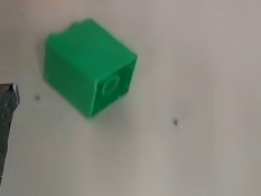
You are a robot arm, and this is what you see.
**Question:** Ignore everything else; how wide is the block at [89, 66], in metres? Just the number.
**Answer:** 0.050

**Question:** From where this photo was taken, how far away is the block at [89, 66], in metres? Just the number.
**Answer:** 0.224

